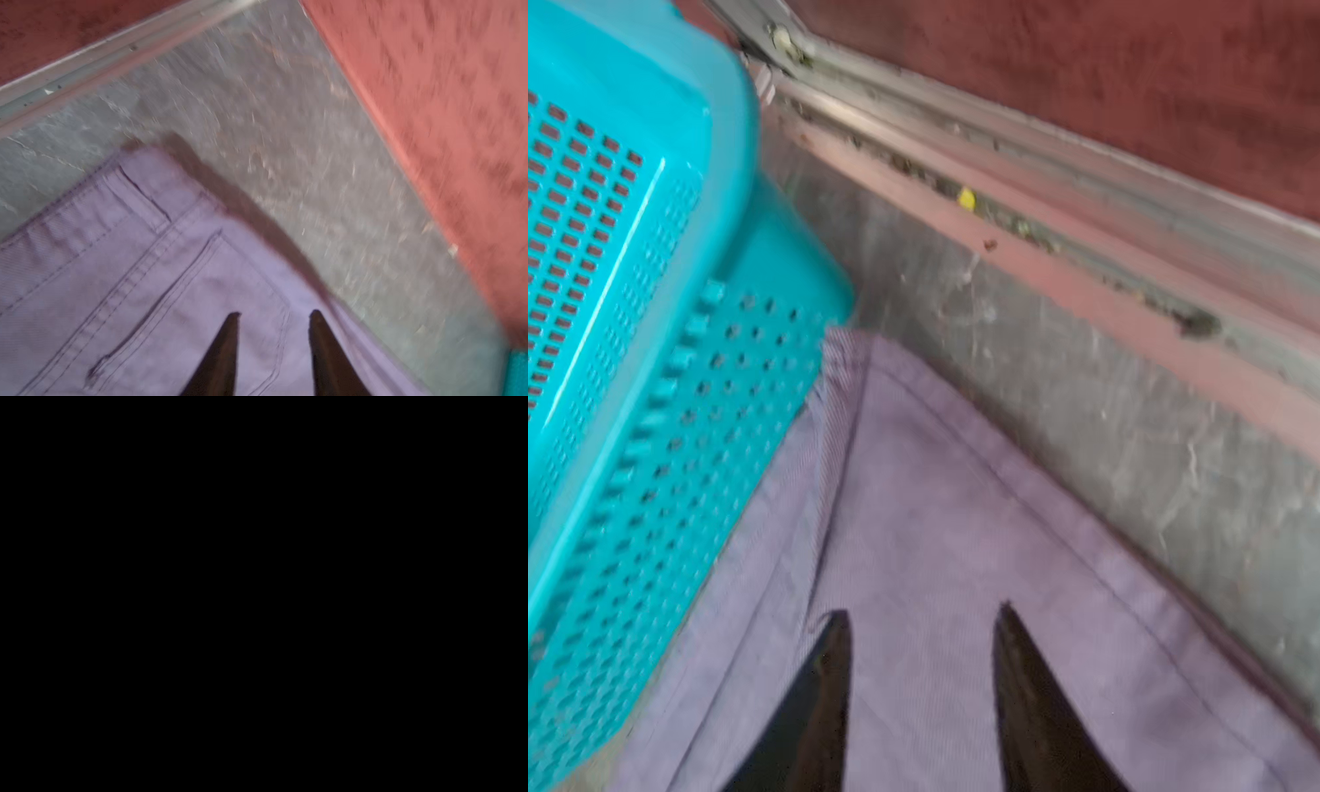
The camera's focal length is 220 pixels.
vertical gripper-frame offset to the side rail located at [63, 79]? No need to be exact. Say it as you would aloud. -> Three inches up
Where does the side rail located at [63, 79] sit, left or right, with respect to the gripper? -> Left
In the approach direction, what's the distance between the fingertips and the side rail located at [63, 79]? No need to be exact. Say it as you would aloud. -> Seven inches
